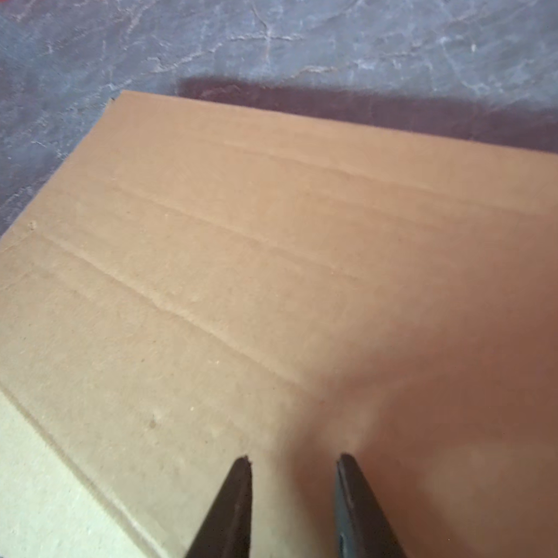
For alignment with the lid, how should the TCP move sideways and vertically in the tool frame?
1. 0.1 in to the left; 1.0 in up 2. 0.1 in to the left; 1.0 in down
1
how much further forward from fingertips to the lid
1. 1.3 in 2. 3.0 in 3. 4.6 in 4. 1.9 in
4
